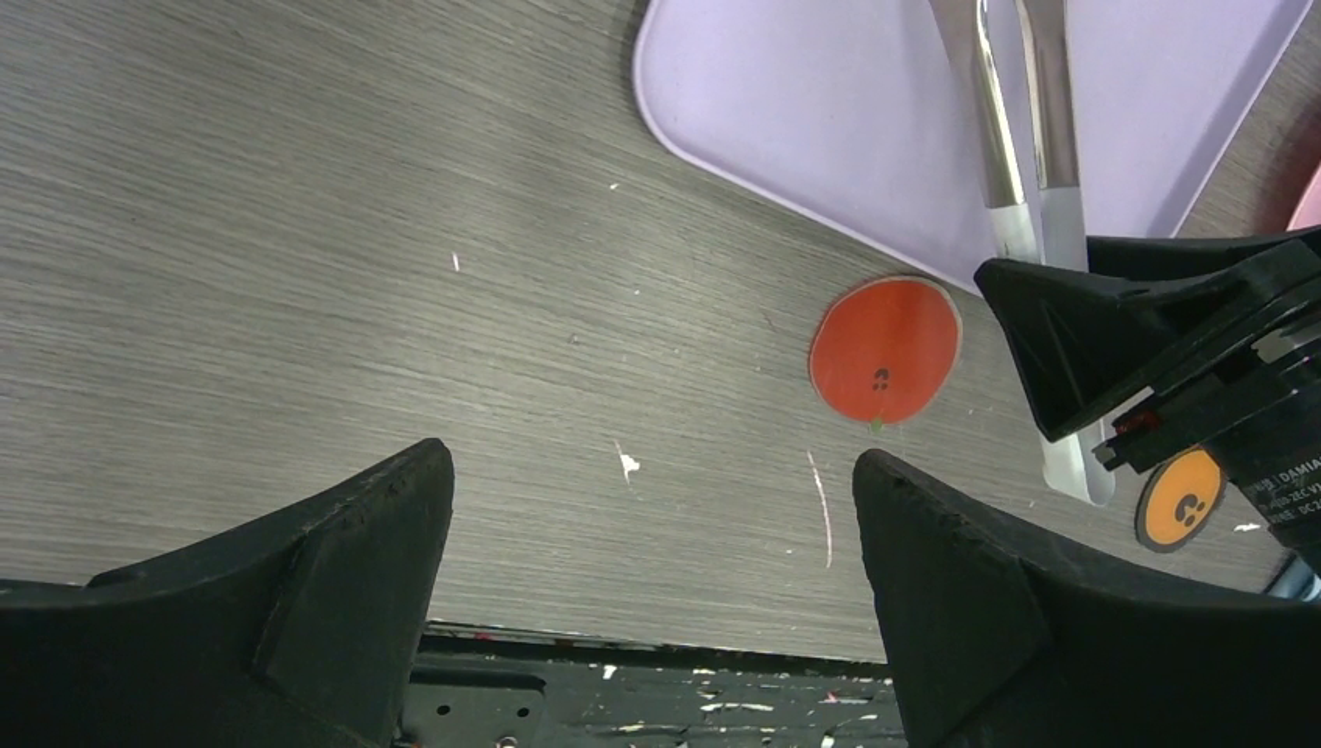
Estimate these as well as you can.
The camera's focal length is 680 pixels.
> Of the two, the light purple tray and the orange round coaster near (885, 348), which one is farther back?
orange round coaster
